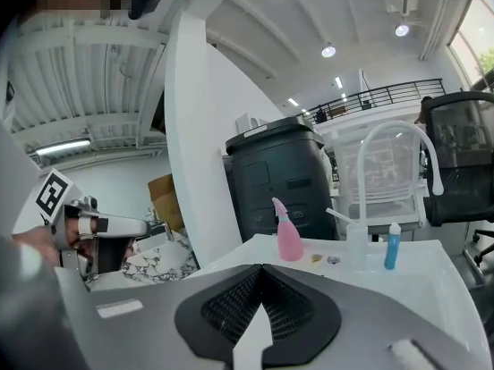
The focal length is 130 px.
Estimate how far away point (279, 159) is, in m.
0.660
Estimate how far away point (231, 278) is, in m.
0.079
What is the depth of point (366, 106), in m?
3.671
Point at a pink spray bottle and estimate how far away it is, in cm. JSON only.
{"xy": [291, 247], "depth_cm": 41.1}
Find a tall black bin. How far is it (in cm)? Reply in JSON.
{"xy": [276, 160], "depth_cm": 66.5}
